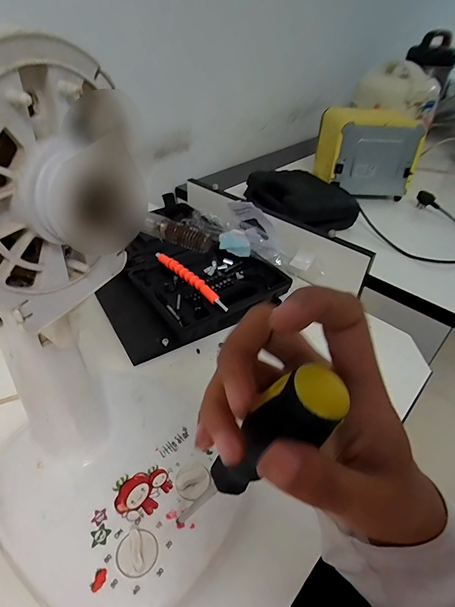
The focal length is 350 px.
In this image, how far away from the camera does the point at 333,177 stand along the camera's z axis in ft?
2.682

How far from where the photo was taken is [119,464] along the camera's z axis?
31.8 cm

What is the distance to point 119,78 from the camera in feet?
3.797

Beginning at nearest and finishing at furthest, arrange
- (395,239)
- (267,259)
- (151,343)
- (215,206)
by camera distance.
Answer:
1. (151,343)
2. (267,259)
3. (215,206)
4. (395,239)

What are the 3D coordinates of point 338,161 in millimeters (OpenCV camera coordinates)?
(251, -323, 801)

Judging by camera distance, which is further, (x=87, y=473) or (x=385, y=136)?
(x=385, y=136)

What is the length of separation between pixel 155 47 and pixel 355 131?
2.175ft

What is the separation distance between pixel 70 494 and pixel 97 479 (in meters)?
0.023

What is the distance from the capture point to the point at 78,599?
249 millimetres

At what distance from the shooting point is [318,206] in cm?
71.8

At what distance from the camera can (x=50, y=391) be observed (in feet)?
0.878

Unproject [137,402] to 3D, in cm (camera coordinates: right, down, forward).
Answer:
(-9.3, 10.3, 36.4)

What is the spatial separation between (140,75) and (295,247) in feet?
2.814

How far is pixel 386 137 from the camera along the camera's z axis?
0.752 metres

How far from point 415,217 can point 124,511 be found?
0.855 metres

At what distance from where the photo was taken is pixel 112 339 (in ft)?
1.633

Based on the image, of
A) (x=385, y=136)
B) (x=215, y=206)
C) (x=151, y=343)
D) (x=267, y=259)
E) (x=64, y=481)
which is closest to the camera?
(x=64, y=481)

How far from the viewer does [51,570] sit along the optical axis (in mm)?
261

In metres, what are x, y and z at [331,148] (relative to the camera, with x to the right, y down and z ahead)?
(0.242, -0.362, 0.822)

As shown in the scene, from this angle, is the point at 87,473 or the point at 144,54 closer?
the point at 87,473

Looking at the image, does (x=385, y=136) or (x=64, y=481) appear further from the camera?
(x=385, y=136)

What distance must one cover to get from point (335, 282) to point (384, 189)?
38.7cm
